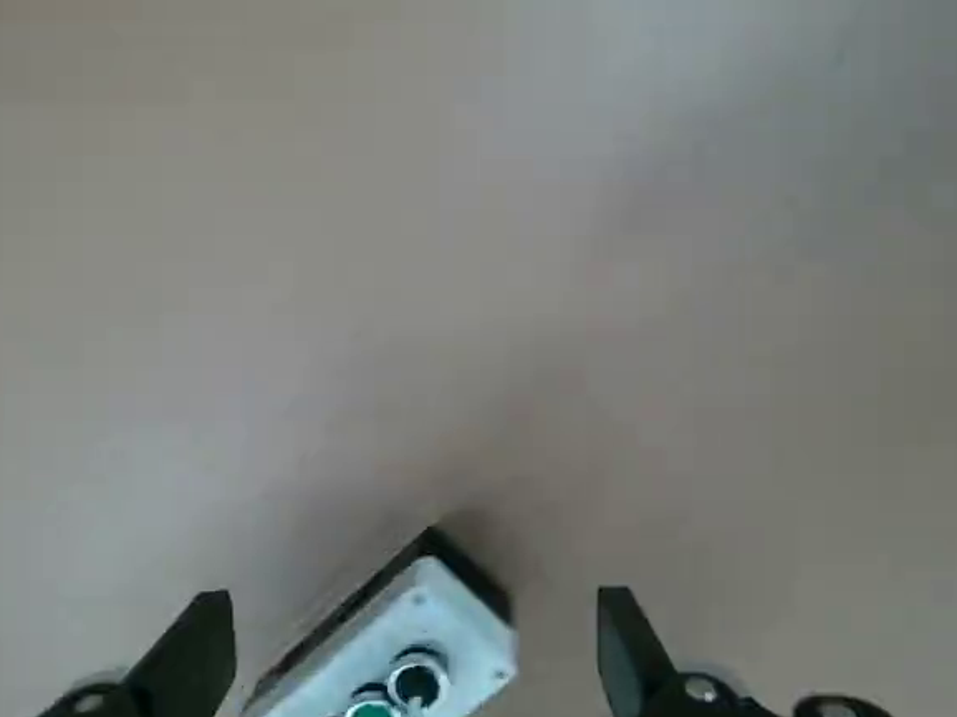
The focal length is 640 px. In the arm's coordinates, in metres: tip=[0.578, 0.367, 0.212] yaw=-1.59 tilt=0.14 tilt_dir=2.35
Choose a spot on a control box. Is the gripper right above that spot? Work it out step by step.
Control box: at (408, 658)
Where the gripper would land: (477, 391)
Offset right in the picture ~ -0.028 m
Offset up in the picture ~ -0.115 m
Picture right, in the arm's axes = (cos(yaw), sin(yaw)) = (cos(-1.59), sin(-1.59)) = (-0.019, -1.000)
Picture up, in the arm's axes = (-sin(yaw), cos(yaw)) = (1.000, -0.019)
Move = offset right * picture right + offset up * picture up = -0.028 * (-0.019, -1.000) + (-0.115) * (1.000, -0.019) = (-0.114, 0.030) m
New position = tip + move = (0.578, 0.367) + (-0.114, 0.030) = (0.464, 0.397) m
Length of the move = sqrt((-0.114)**2 + 0.030**2) = 0.118 m
Lined up (within 0.02 m)? 0.118 >= 0.02, so no
